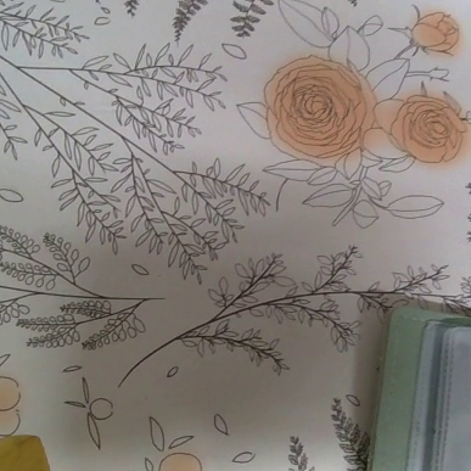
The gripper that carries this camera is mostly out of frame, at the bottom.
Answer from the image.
What's the sideways correction so the jaws line up with the sage-green bi-fold wallet @ (465,380)? In metres, please.
=> right by 0.058 m
